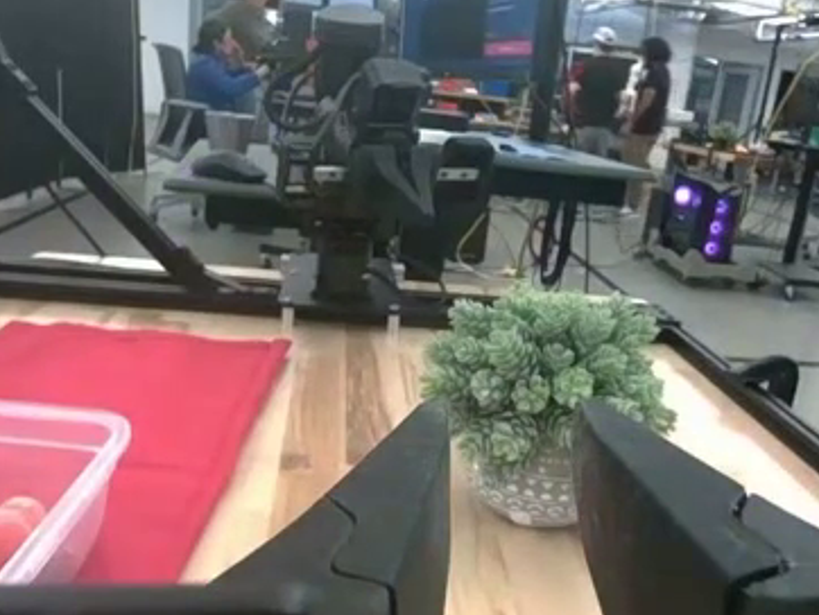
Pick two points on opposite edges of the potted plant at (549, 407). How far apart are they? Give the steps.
Physical size ~ 13.8 cm
Endpoints: (526, 291), (572, 523)
Size in pixels = sqrt((572 - 526)**2 + (523 - 291)**2) = 237 px
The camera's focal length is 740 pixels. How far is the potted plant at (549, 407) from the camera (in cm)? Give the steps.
Depth = focal length * physical size / size in pixels = 740 * 13.8 / 237 = 43.1 cm
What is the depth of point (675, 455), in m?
0.084
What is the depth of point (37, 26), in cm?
377.2
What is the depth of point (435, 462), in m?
0.084
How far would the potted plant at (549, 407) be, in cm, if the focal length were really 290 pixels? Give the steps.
Depth = focal length * physical size / size in pixels = 290 * 13.8 / 237 = 16.9 cm
